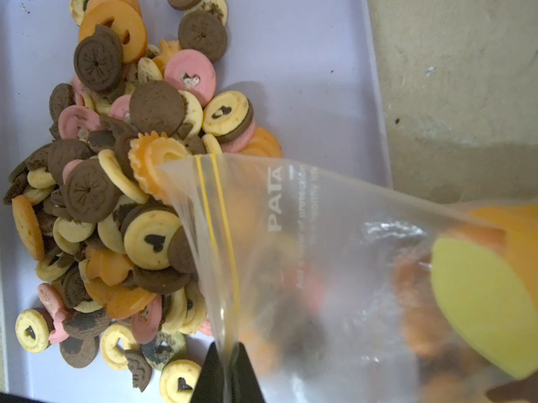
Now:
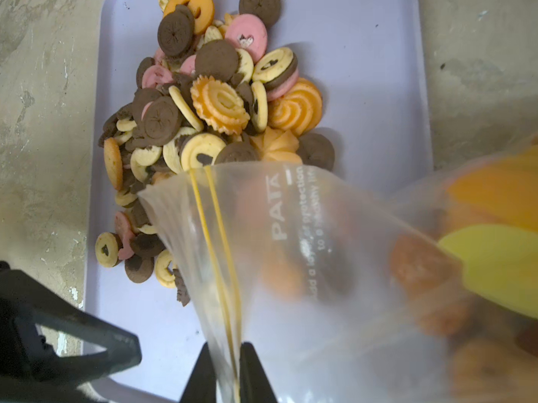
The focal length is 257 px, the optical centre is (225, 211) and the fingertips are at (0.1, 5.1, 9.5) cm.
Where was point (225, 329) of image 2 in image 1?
out of view
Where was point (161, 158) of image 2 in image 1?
[95, 235]
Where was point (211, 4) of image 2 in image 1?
[142, 28]
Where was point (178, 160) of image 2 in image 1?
[120, 239]
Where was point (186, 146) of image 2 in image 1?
[130, 227]
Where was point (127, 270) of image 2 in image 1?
[64, 353]
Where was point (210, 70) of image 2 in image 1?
[150, 119]
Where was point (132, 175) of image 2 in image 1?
[57, 246]
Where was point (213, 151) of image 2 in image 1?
[166, 231]
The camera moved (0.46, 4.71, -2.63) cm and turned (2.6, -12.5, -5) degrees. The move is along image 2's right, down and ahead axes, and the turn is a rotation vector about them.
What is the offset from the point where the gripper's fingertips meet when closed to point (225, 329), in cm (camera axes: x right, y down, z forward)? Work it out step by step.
Match in image 1: out of view, so can't triangulate
Depth: about 9.3 cm
Right of the camera: about 0.0 cm
Down from the camera: about 4.0 cm
From the fingertips = (right, down, depth) - fingertips = (0.0, 4.0, 9.3) - (0.1, 5.1, 9.5) = (-0.1, -1.1, -0.2) cm
Between the fingers? maybe
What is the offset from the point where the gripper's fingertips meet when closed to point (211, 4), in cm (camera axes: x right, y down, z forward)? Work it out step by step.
Match in image 1: (142, 28)
Lens distortion: small, but non-square pixels can throw off triangulation
Depth: about 19.8 cm
Right of the camera: about -1.1 cm
Down from the camera: about -15.0 cm
From the fingertips = (right, down, depth) - fingertips = (-1.1, -15.0, 19.8) - (0.1, 5.1, 9.5) = (-1.2, -20.1, 10.3) cm
Between the fingers? no
